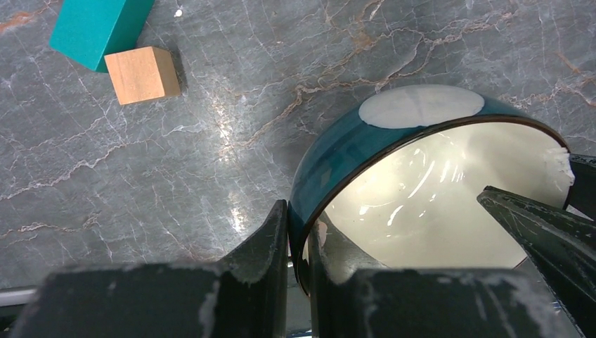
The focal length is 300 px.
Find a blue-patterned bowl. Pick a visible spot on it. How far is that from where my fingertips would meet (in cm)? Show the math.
Where the fingertips would meet: at (298, 208), depth ≈ 14.9 cm
Blue-patterned bowl: at (491, 144), depth ≈ 13.3 cm
Forward = object depth - fingertip depth = 13.3 - 14.9 = -1.6 cm
Right of the fingertips ≈ 8.6 cm
Down from the fingertips ≈ -3.0 cm
Distance = √(forward² + right² + down²) = √((-1.6)² + 8.6² + (-3.0)²) = 9.2 cm
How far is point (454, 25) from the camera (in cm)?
17.7
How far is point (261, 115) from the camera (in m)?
0.186
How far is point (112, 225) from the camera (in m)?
0.200
